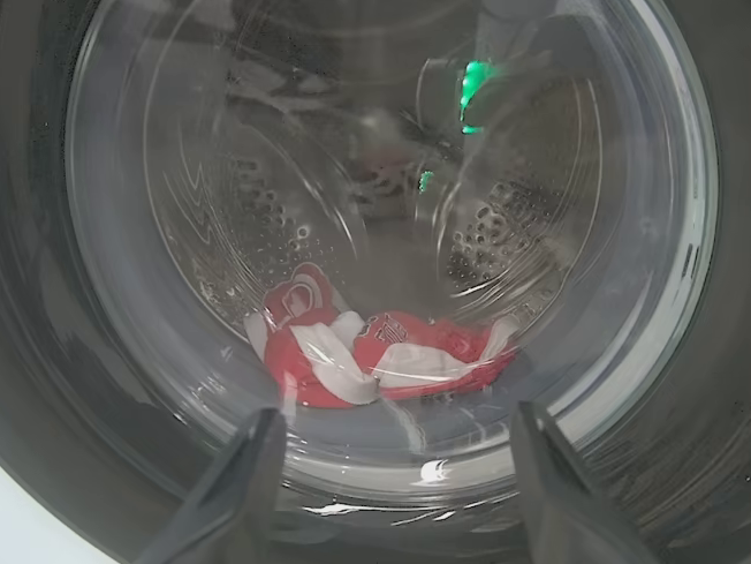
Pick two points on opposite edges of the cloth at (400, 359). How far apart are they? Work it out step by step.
Actual size: about 17.8 cm
Edge pixels: (246, 318), (491, 384)
Size in the image = sqrt((491 - 246)^2 + (384 - 318)^2) = 254 px
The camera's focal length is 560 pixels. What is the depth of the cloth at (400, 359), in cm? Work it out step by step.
Depth = focal length * actual size / size in the image = 560 * 17.8 / 254 = 39.2 cm
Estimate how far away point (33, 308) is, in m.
0.279
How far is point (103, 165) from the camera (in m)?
0.280
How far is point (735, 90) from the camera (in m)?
0.249
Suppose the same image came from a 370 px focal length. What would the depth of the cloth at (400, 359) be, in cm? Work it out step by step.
Depth = focal length * actual size / size in the image = 370 * 17.8 / 254 = 25.9 cm
